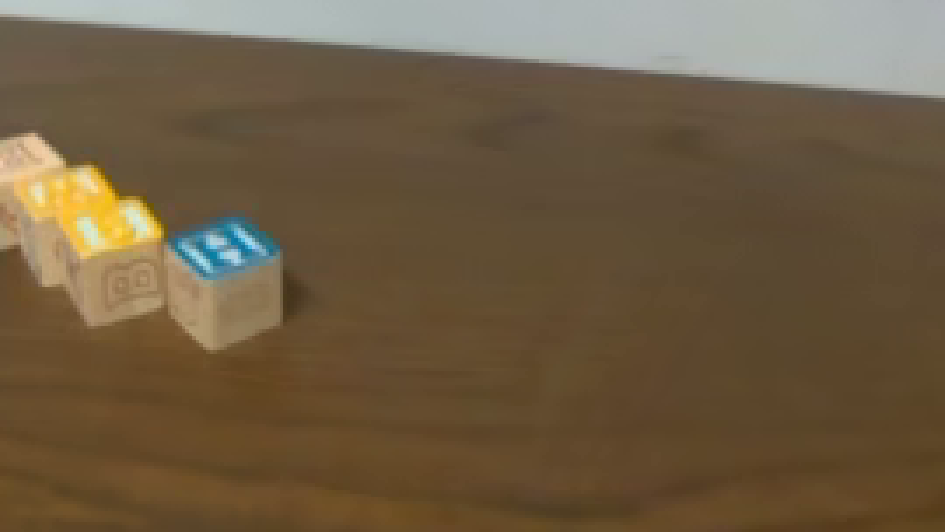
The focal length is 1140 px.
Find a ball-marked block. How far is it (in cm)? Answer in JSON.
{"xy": [15, 159], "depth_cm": 42.3}
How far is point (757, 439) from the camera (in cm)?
37.2
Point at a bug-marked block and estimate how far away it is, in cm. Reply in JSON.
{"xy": [225, 264], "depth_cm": 37.7}
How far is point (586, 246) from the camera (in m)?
0.463
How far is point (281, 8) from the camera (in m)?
0.606
